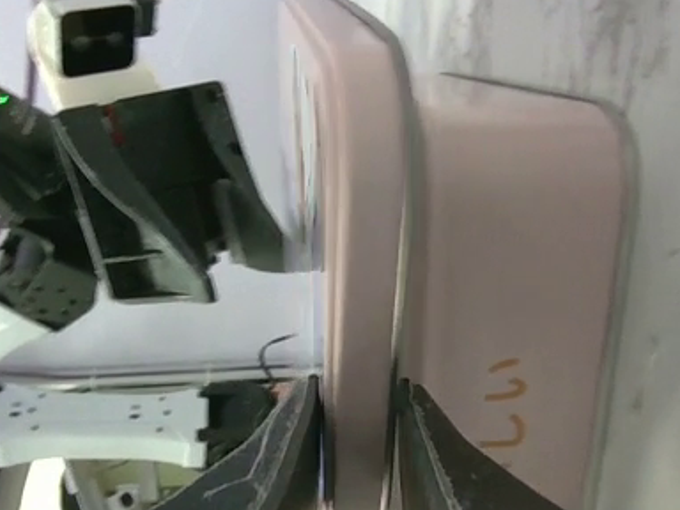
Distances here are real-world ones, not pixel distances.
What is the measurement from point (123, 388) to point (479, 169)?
3.292 ft

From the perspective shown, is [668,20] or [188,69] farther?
[188,69]

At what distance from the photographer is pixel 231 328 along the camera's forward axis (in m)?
1.039

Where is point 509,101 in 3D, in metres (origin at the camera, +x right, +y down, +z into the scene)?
(0.041, -0.037, 0.169)

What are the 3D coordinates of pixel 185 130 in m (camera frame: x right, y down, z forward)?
(-0.085, -0.068, 0.388)

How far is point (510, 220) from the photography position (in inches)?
5.59

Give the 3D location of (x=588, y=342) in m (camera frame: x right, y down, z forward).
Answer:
(0.057, 0.020, 0.154)

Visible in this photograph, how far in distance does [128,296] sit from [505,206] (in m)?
0.268

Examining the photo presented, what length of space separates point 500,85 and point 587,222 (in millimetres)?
89

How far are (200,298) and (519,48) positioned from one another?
182mm

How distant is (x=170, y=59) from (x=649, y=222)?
2.298ft

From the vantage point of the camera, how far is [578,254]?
0.482 ft

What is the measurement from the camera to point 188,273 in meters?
0.322

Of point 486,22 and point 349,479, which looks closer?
point 349,479

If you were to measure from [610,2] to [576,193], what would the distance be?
4.6 cm

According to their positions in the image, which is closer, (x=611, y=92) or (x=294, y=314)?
(x=611, y=92)

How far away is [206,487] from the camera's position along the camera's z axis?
89 mm

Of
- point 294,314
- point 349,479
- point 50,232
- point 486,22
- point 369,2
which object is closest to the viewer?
point 349,479

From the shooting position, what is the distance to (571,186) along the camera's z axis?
0.143 meters

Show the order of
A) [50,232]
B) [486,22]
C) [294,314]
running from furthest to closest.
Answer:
[294,314] → [50,232] → [486,22]

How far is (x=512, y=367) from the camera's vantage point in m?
0.152

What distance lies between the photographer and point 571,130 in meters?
0.145

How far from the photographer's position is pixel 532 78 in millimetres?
203
